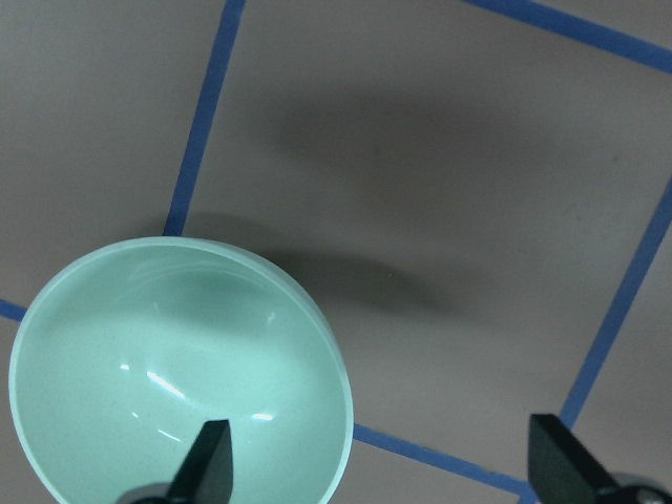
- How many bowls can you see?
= I can see one bowl.
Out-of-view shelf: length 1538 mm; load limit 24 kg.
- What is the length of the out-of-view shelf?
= The out-of-view shelf is 1538 mm long.
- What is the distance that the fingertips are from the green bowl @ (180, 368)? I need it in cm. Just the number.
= 14.1
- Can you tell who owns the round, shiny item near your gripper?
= I can't tell who owns it from this photo.
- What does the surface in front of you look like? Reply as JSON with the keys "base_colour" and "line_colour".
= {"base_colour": "grey", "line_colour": "blue"}
